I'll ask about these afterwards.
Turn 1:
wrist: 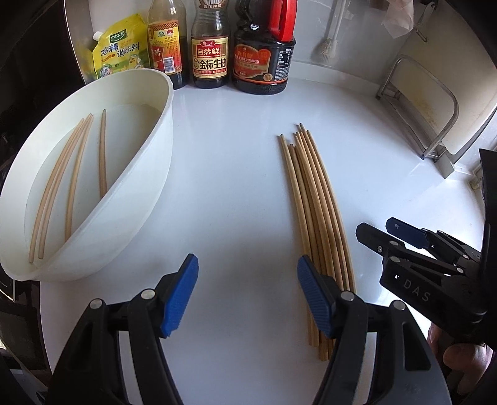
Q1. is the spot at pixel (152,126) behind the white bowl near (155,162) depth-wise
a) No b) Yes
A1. b

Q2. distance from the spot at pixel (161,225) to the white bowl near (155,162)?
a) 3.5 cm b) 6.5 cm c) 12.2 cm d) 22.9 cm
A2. b

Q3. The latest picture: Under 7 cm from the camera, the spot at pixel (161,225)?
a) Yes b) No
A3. b

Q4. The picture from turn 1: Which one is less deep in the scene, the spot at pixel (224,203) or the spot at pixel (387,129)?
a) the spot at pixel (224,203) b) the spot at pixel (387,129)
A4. a

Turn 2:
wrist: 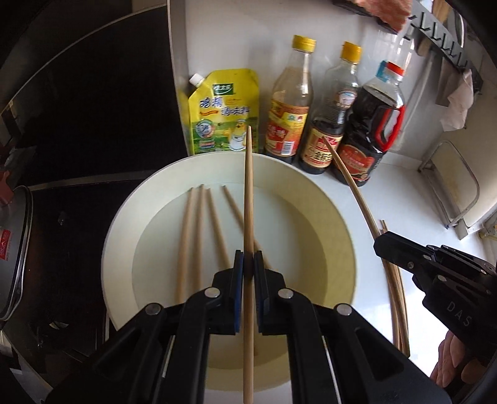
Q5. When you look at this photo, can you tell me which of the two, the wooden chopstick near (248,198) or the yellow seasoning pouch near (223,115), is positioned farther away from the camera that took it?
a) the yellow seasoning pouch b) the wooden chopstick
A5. a

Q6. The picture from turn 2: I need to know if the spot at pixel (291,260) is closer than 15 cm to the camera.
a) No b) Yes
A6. a

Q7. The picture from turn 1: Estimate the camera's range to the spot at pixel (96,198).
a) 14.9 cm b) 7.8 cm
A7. a

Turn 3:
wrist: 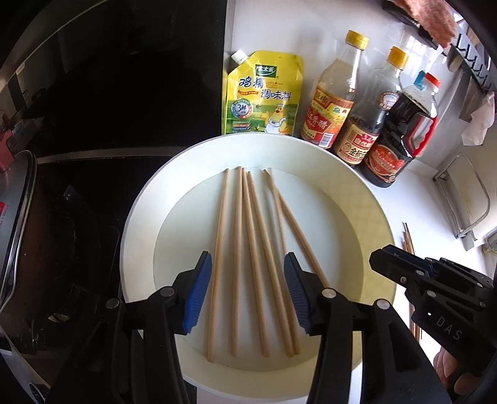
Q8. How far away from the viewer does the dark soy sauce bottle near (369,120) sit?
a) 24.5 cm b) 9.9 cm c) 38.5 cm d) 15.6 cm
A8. a

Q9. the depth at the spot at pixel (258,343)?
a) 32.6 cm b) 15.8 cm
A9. b

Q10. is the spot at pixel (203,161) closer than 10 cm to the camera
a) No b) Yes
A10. a

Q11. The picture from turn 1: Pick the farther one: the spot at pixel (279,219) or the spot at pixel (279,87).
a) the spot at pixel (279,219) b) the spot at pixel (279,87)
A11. b

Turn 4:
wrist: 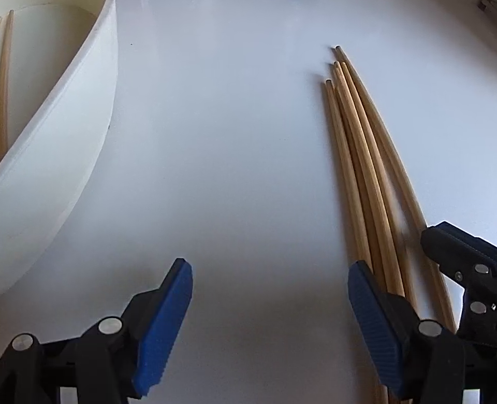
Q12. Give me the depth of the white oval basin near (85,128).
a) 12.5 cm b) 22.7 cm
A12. a

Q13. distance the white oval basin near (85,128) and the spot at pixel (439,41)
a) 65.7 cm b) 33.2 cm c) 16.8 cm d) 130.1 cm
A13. b

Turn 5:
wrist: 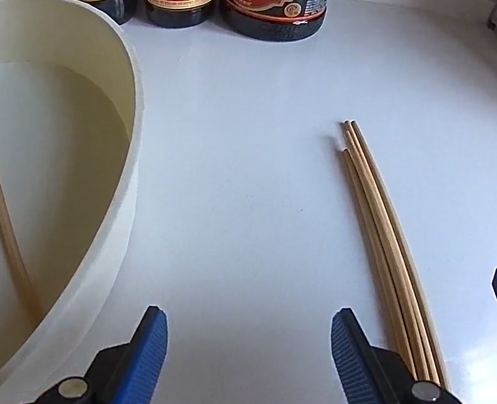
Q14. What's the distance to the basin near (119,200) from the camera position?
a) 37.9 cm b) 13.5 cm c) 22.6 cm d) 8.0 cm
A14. b

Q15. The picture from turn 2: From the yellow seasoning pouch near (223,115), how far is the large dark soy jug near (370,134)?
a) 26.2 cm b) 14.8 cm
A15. a

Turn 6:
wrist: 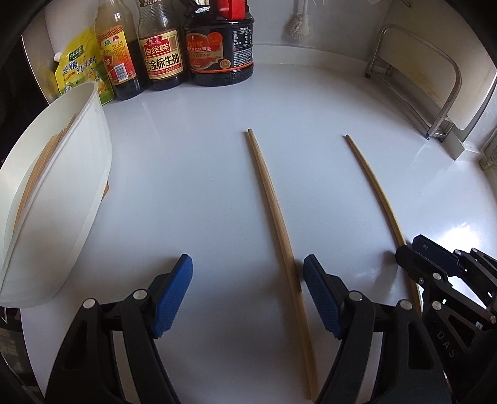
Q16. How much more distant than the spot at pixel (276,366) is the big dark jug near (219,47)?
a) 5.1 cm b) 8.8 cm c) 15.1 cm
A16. b

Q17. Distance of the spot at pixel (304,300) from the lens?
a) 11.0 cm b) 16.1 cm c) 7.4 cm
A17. a

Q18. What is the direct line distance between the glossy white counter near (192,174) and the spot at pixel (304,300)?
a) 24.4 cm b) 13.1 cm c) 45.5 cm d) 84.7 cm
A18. b

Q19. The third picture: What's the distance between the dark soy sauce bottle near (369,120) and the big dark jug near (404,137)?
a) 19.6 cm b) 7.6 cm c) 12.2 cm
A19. b

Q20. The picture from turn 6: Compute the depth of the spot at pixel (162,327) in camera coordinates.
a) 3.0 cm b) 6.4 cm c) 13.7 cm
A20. b

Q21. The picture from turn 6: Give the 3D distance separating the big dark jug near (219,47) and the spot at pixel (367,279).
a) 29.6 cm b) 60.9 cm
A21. a

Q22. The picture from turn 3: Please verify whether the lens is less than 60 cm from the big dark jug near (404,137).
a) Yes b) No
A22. a

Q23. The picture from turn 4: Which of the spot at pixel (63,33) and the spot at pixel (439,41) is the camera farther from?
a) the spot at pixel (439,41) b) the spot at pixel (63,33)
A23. a

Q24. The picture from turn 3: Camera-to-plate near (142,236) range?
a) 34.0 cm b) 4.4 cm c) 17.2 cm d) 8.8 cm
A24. c

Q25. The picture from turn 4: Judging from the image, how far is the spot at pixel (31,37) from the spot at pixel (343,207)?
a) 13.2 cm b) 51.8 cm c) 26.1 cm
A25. c

